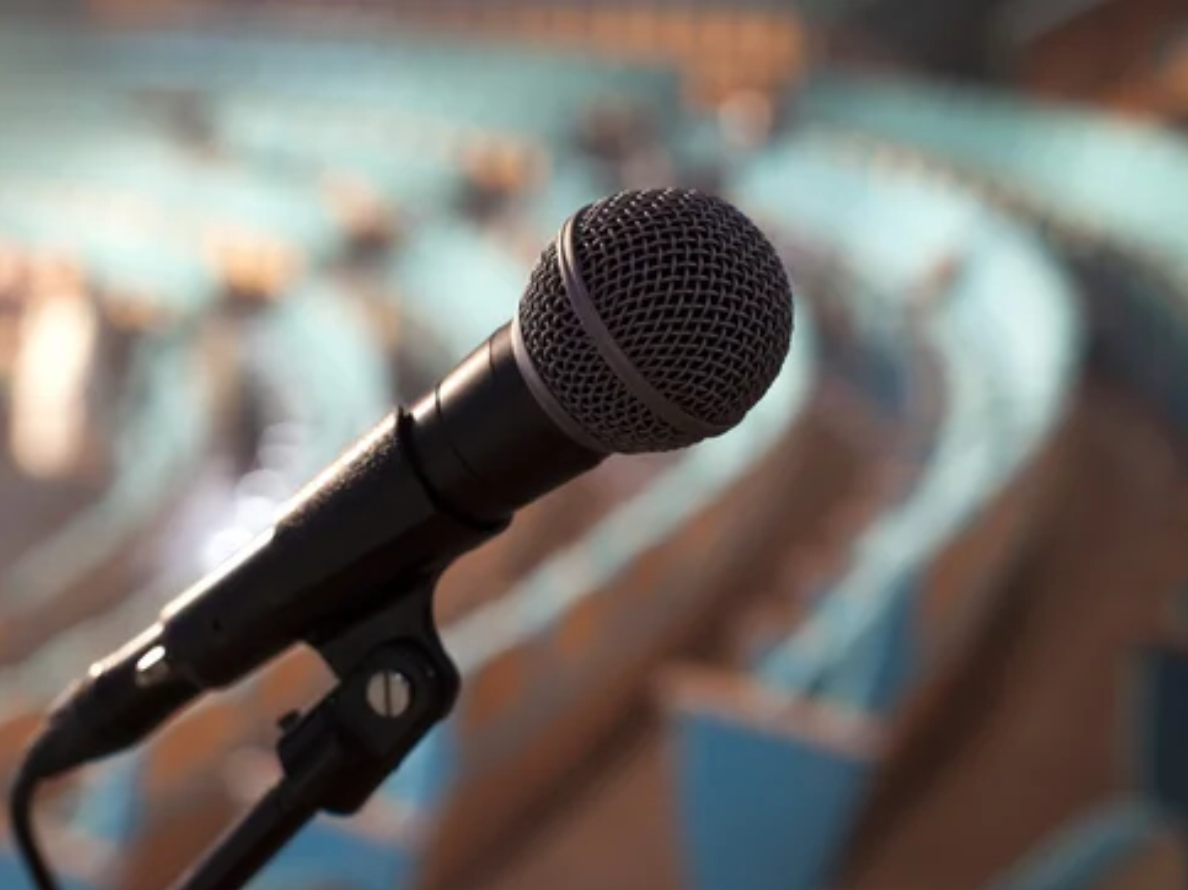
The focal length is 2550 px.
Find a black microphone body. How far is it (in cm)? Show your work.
Location: (338, 551)
Edges: (38, 763), (539, 409)
Span in the image = sqrt((539 - 38)**2 + (763 - 409)**2) = 613 px
Actual span ~ 12.2 cm
Depth = focal length * actual span / span in the image = 2550 * 12.2 / 613 = 50.8 cm
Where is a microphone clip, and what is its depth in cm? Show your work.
Location: (372, 701)
Edges: (318, 807), (431, 583)
Span in the image = sqrt((431 - 318)**2 + (807 - 583)**2) = 251 px
Actual span ~ 5.1 cm
Depth = focal length * actual span / span in the image = 2550 * 5.1 / 251 = 51.8 cm
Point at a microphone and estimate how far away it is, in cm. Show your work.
Location: (475, 448)
Edges: (25, 765), (763, 242)
Span in the image = sqrt((763 - 25)**2 + (765 - 242)**2) = 905 px
Actual span ~ 17.1 cm
Depth = focal length * actual span / span in the image = 2550 * 17.1 / 905 = 48.2 cm
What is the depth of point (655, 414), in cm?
46.7
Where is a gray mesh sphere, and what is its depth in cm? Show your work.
Location: (660, 318)
Edges: (552, 394), (771, 244)
Span in the image = sqrt((771 - 552)**2 + (394 - 244)**2) = 265 px
Actual span ~ 4.9 cm
Depth = focal length * actual span / span in the image = 2550 * 4.9 / 265 = 47.2 cm
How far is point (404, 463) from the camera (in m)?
0.49
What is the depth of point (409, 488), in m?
0.49
